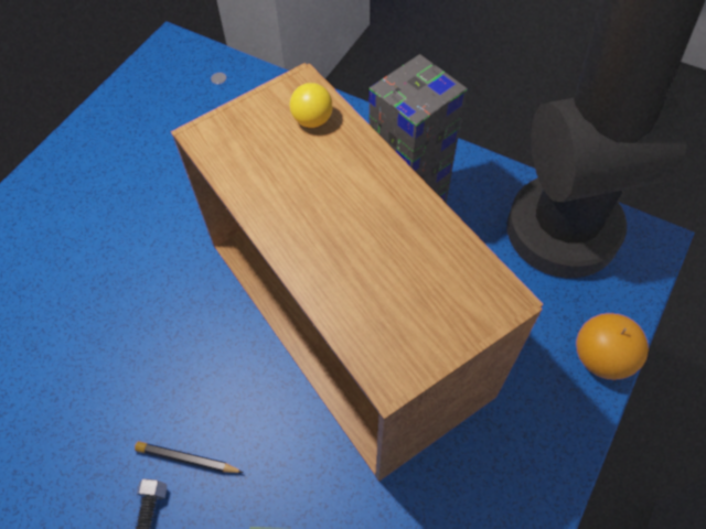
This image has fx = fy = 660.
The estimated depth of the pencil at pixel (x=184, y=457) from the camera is 65.3cm.
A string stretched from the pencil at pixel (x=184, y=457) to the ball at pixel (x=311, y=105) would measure 36.6cm.
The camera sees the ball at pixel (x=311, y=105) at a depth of 58.5cm.
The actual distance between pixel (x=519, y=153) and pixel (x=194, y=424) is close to 153.0cm.
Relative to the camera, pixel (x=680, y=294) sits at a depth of 173.3cm.
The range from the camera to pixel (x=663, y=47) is 53.2cm.
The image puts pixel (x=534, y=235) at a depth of 75.2cm.
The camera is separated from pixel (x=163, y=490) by 63.3cm.
